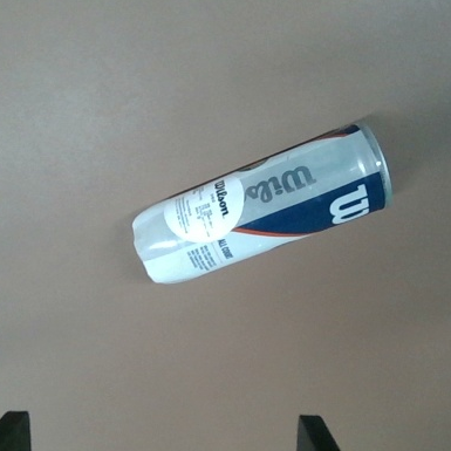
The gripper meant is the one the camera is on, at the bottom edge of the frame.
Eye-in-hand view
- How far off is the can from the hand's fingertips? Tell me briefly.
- Around 23.4 centimeters, I'd say.
